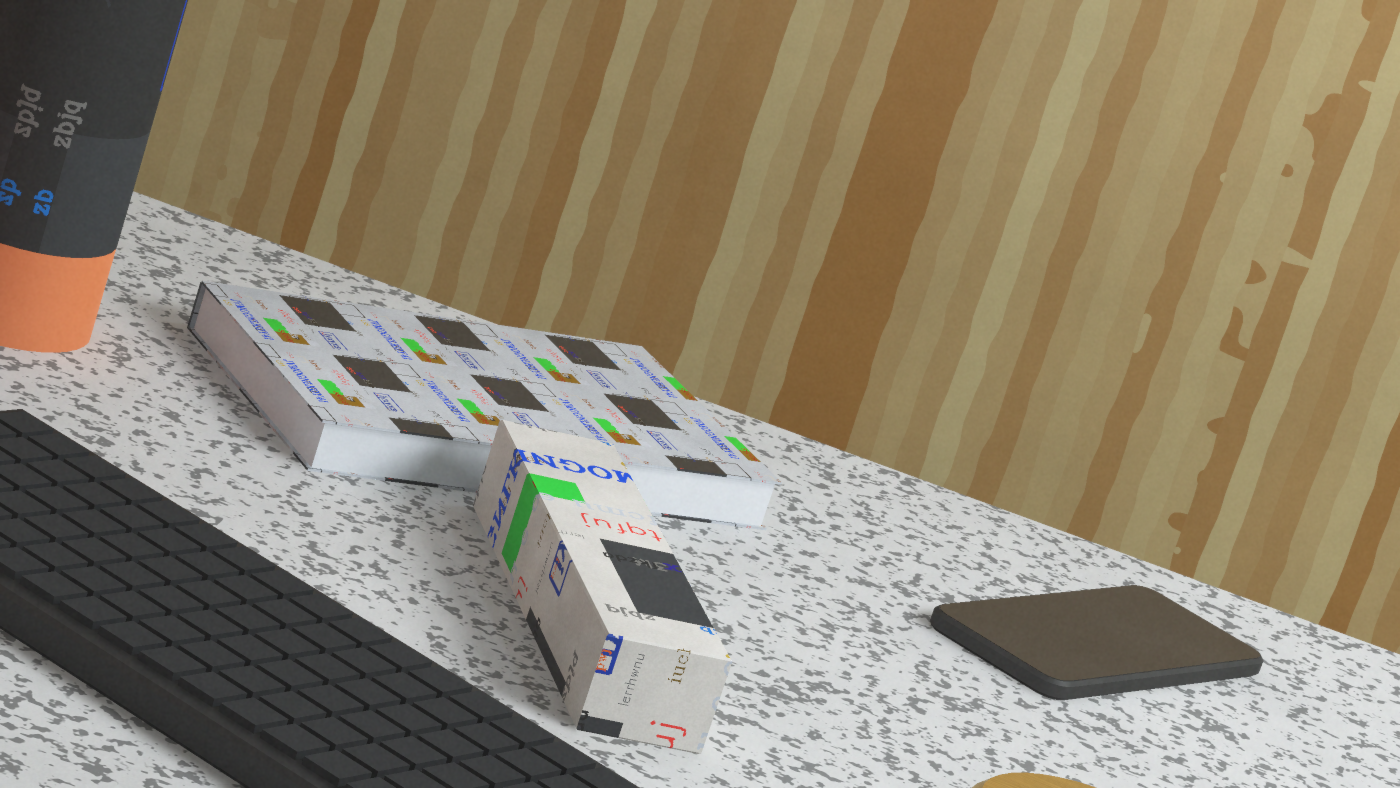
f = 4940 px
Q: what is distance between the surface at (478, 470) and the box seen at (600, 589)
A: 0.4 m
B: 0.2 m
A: B
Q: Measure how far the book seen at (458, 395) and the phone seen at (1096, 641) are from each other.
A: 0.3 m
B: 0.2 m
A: A
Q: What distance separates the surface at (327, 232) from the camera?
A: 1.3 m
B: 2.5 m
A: B
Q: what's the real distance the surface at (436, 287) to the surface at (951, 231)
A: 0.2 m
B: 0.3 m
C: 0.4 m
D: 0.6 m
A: B
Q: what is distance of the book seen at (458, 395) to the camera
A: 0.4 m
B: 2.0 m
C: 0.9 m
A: B
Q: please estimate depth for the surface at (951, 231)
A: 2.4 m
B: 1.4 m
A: A
